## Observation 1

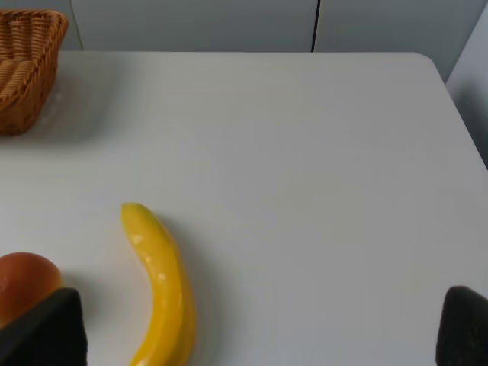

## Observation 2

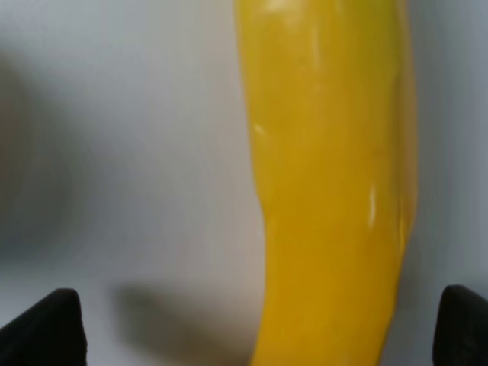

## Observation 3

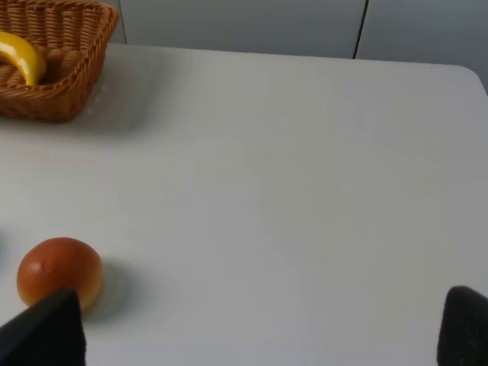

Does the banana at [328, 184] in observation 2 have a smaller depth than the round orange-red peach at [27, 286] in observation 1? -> Yes.
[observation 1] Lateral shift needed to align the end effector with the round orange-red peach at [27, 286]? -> Left by 17.1 cm.
